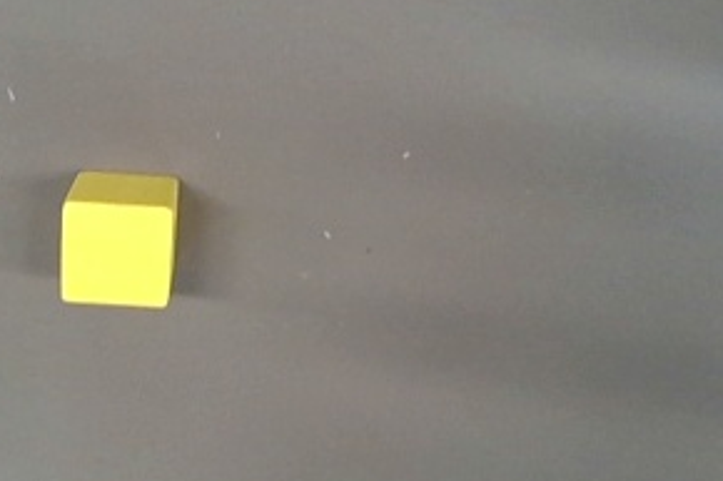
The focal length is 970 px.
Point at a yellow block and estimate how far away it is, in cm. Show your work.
Location: (115, 257)
Opposite edges: (114, 305), (122, 173)
Apparent span = √((122 − 114)² + (305 − 173)²) = 132 px
Actual span ≈ 6.4 cm
Distance from the camera = focal length × actual span / apparent span = 970 × 6.4 / 132 = 47.0 cm
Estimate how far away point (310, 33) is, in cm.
44.9
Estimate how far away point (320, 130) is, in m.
0.47
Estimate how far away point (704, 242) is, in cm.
48.2
